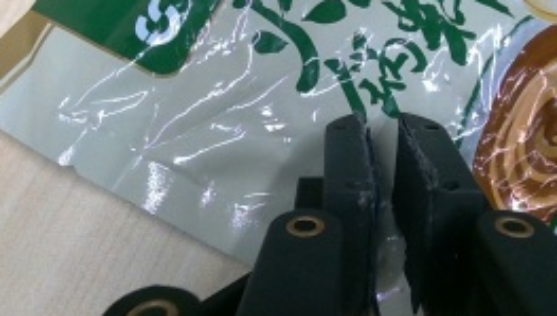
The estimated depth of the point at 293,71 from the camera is 11.2 centimeters.
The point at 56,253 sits 11.8 centimeters from the camera.
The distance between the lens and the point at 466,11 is 10.8 centimeters.
